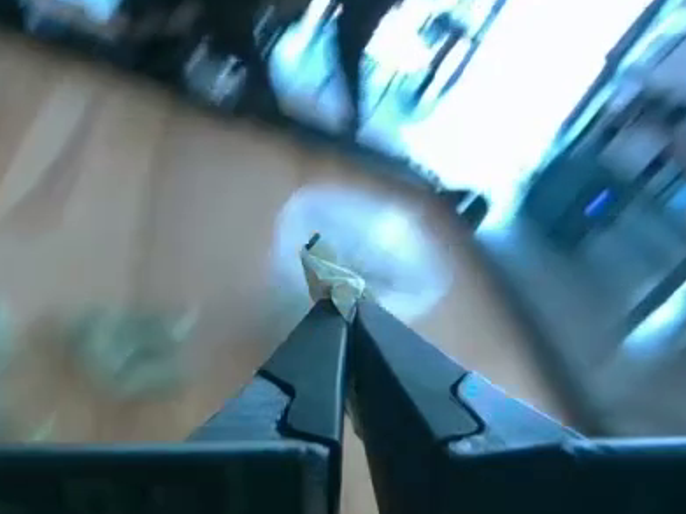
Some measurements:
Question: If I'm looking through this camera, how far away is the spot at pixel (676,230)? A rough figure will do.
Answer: 353 cm

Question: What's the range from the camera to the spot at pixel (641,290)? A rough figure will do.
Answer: 349 cm

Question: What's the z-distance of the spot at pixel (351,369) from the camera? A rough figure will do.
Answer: 10 cm

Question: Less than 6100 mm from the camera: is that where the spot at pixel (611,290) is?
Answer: yes

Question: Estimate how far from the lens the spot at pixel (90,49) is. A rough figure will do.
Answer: 55 cm

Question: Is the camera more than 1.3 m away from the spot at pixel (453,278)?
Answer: no

